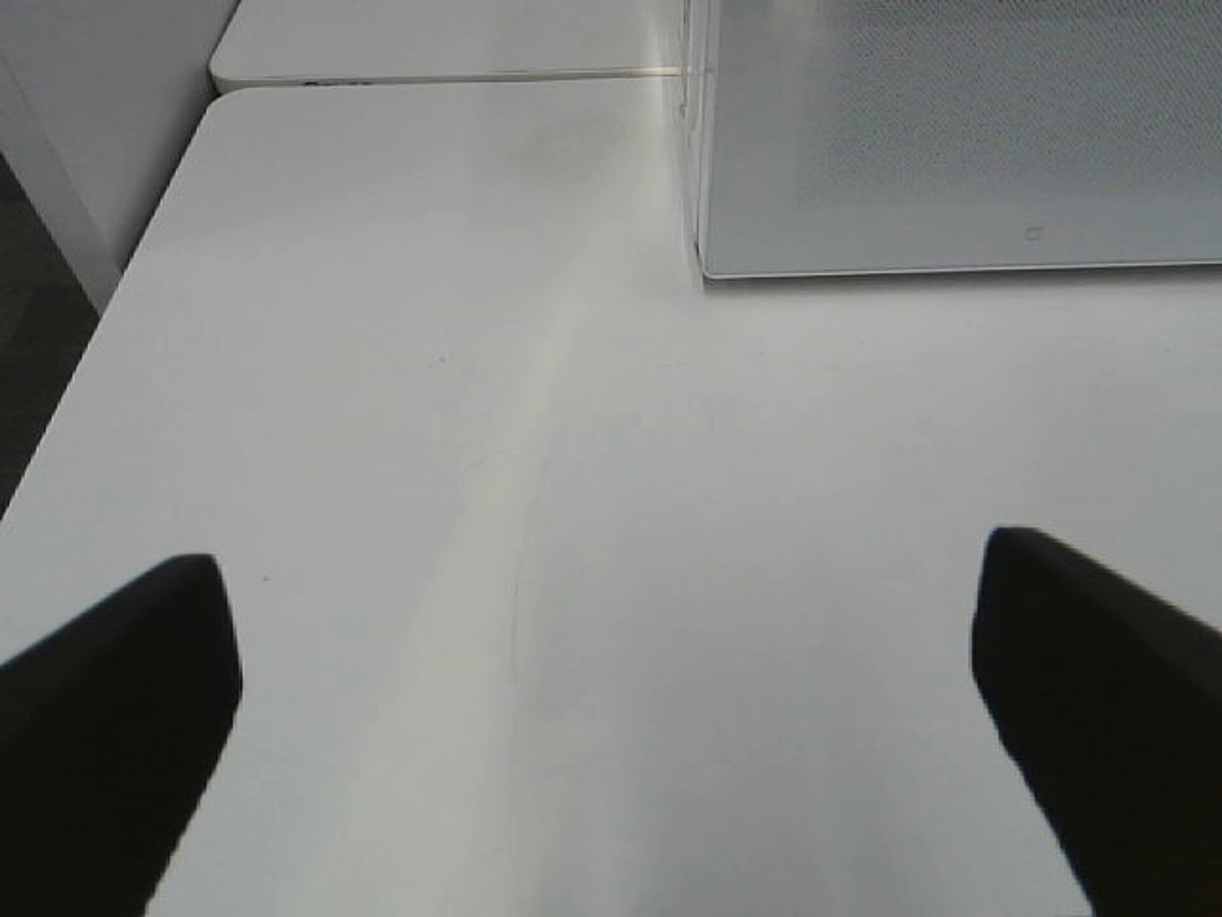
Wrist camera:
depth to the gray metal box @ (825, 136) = 18.1 inches
